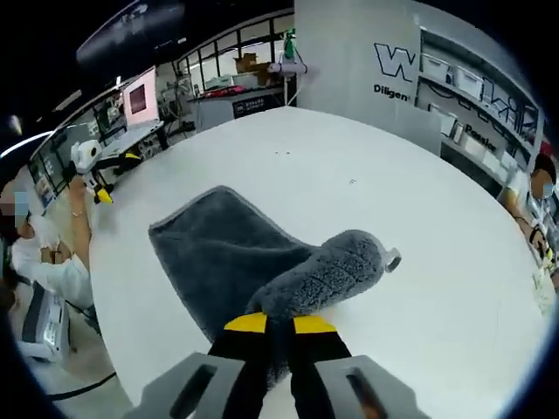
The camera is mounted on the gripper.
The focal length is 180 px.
Of the point at column 404, row 128 and the point at column 134, row 303, the camera is closer to the point at column 134, row 303.
Depth comparison of the point at column 435, row 184 and the point at column 376, row 331: the farther is the point at column 435, row 184.
The camera is separated from the point at column 123, row 244 by 0.223 m.
The camera sees the point at column 389, row 330 at a depth of 0.132 m.
The range from the camera to the point at column 371, row 342 is 0.127 m.
